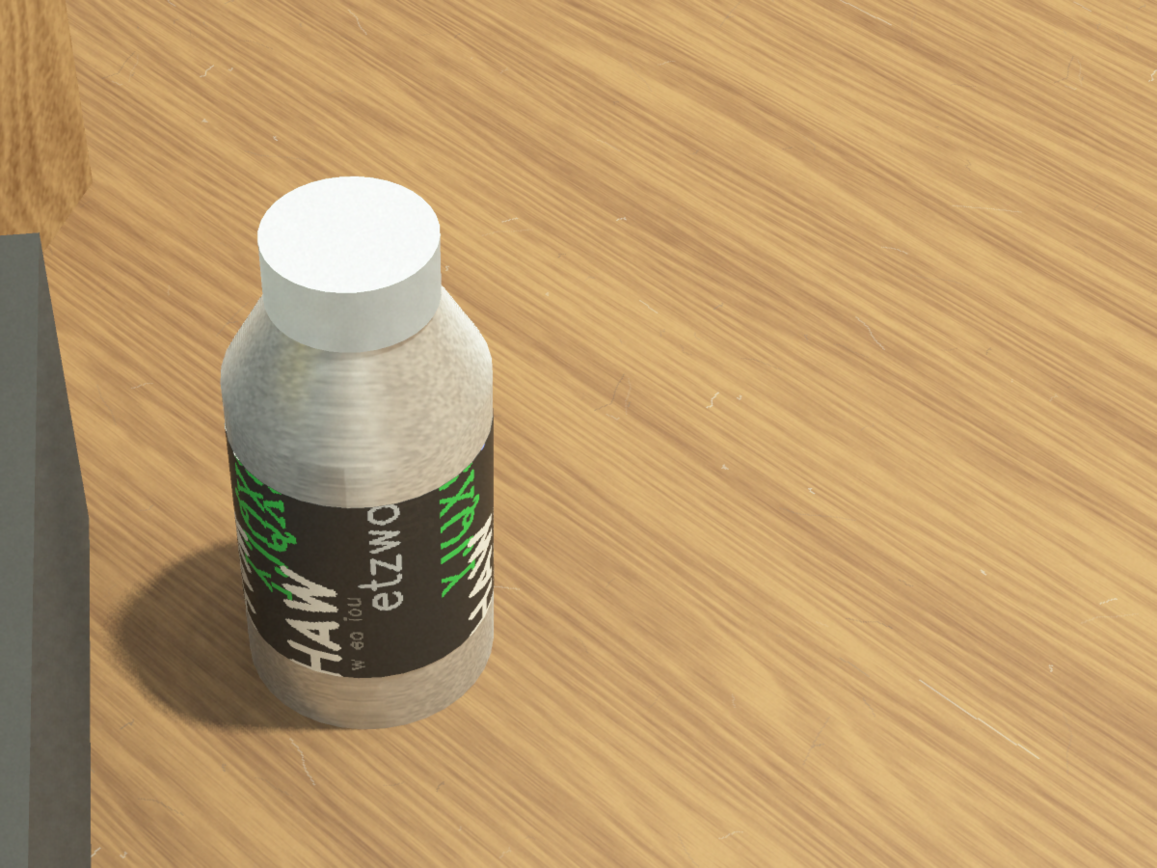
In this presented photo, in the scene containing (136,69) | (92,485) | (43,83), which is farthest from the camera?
(136,69)

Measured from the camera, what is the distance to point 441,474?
40.9 cm

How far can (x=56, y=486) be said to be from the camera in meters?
0.42

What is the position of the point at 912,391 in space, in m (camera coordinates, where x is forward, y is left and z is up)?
(0.518, -0.072, 0.009)

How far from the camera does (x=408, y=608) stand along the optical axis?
427 millimetres

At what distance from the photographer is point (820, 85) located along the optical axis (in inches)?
23.52

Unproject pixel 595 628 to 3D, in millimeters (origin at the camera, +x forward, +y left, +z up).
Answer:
(468, -3, -38)

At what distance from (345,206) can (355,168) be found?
17.2cm

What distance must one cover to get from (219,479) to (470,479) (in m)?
0.10

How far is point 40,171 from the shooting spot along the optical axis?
534 millimetres

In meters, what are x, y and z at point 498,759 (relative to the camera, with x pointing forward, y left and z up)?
(0.444, 0.015, -0.060)

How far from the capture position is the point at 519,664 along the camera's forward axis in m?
0.46

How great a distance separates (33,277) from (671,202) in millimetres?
185

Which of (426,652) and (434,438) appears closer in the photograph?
(434,438)

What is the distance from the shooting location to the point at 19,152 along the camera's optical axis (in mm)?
522

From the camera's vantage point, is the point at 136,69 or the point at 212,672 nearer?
the point at 212,672

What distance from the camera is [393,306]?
15.34 inches

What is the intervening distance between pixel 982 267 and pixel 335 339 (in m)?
0.21

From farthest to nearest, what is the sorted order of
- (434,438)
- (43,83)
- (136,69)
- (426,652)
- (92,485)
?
(136,69) → (43,83) → (92,485) → (426,652) → (434,438)

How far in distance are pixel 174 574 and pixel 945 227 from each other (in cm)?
20.0

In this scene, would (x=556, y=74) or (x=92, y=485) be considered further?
(x=556, y=74)

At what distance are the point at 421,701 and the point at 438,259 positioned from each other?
94 mm

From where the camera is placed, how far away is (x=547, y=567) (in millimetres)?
479
